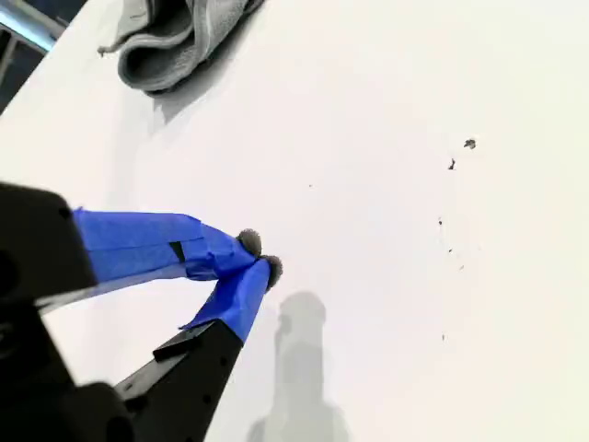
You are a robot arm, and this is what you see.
<question>From this vantage point, how far off is the towel at [170, 38]? In cm, please. Reply in plain English.</question>
<answer>I'd estimate 24.6 centimetres.</answer>
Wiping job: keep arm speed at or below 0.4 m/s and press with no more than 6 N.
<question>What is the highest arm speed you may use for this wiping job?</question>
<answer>0.4 m/s</answer>
<question>What depth would a depth sensor at the camera report for the spot at pixel [400, 279]? In cm, please. Reply in plain English.</question>
<answer>The camera is 13.3 centimetres from the spot at pixel [400, 279].</answer>
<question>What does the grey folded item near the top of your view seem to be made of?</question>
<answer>It seems to be made of soft fabric.</answer>
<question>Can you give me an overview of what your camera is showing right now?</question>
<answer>I'm looking at a mostly bare white surface with some small dark specks scattered on the right side. A grey folded cloth lies near the top left. My gripper, with blue-wrapped fingers and dark tips, reaches in from the lower left and casts a shadow on the surface.</answer>
